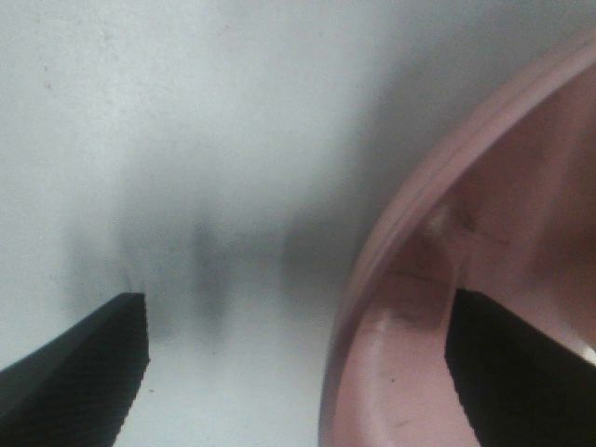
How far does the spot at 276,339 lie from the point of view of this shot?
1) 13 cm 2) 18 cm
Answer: 1
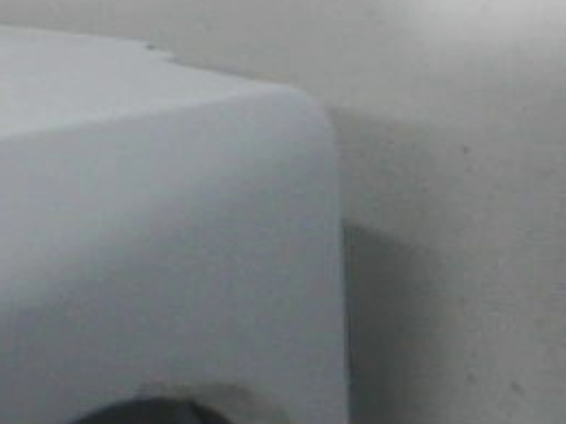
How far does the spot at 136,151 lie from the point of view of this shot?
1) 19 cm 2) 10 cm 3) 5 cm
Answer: 2
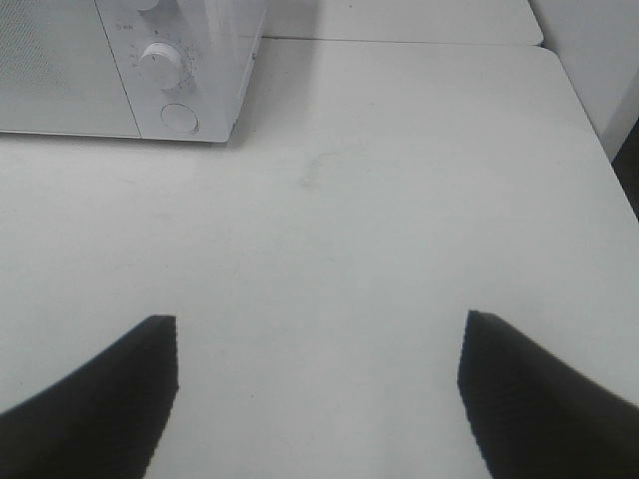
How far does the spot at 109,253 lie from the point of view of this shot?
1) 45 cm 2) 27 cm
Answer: 1
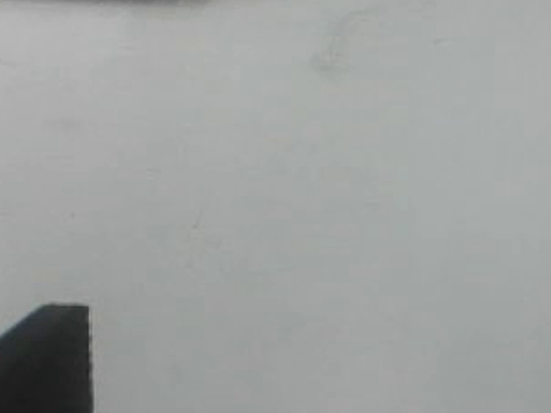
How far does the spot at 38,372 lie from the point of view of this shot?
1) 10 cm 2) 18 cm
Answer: 1
